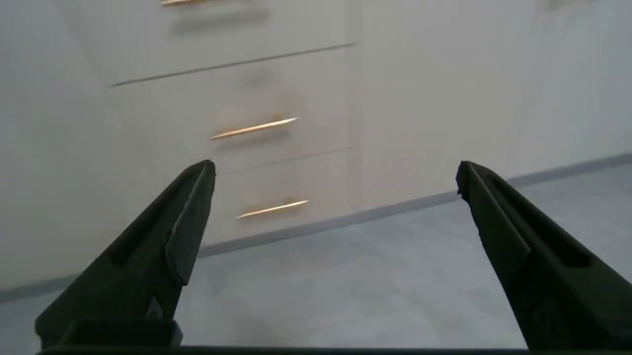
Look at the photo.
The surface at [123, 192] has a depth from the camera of 0.684 m.
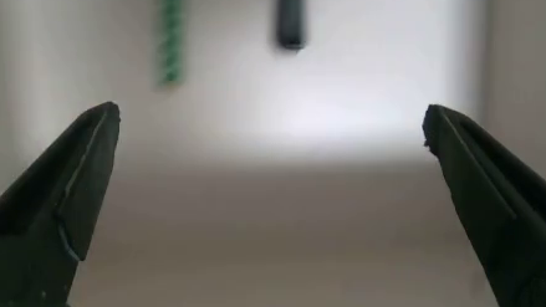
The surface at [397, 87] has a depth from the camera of 0.304 m.
